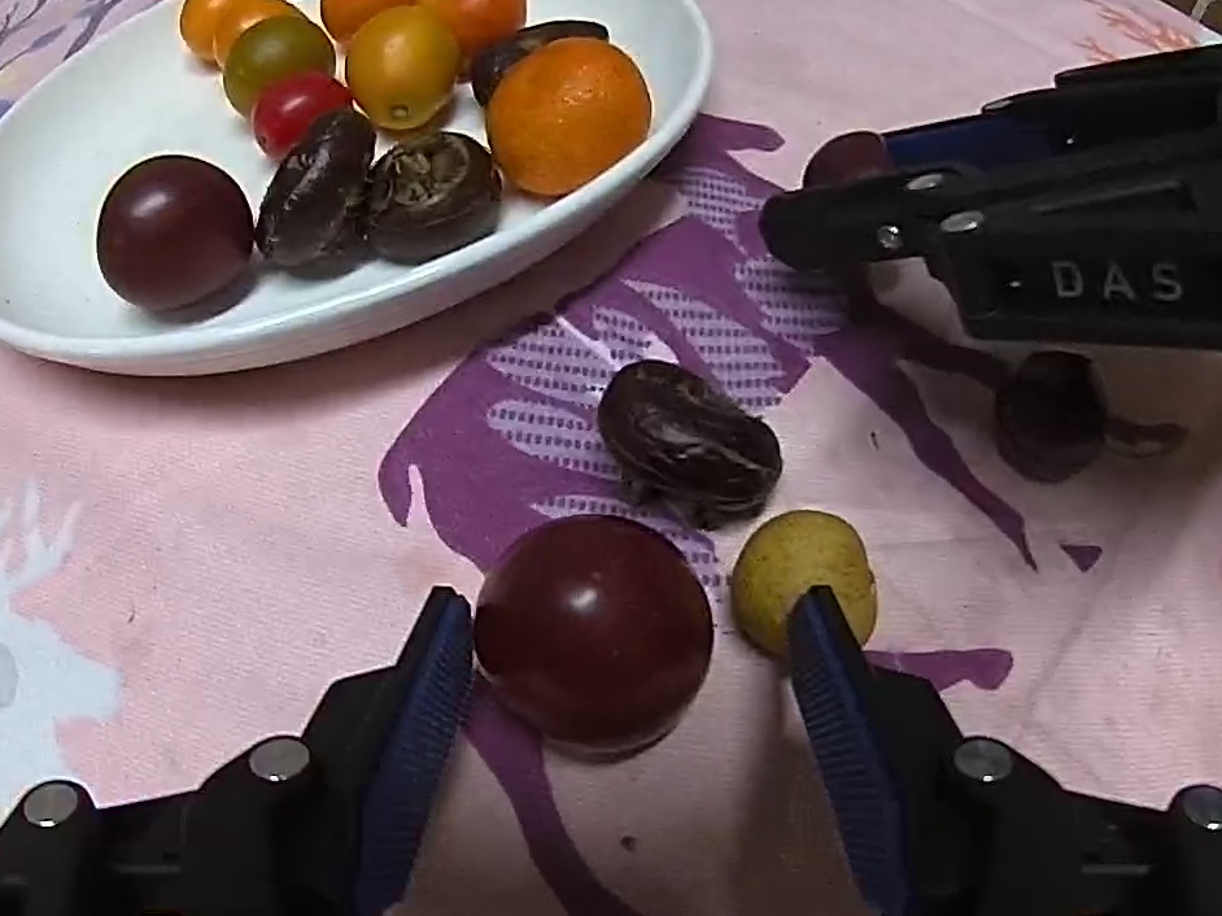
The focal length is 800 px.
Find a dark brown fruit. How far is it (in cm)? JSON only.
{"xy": [689, 444], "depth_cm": 14.1}
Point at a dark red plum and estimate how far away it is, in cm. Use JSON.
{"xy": [596, 629], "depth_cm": 11.0}
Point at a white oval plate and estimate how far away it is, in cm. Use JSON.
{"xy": [31, 234], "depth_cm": 20.3}
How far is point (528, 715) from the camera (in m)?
0.12
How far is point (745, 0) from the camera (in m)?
0.30
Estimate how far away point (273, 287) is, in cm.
19.0
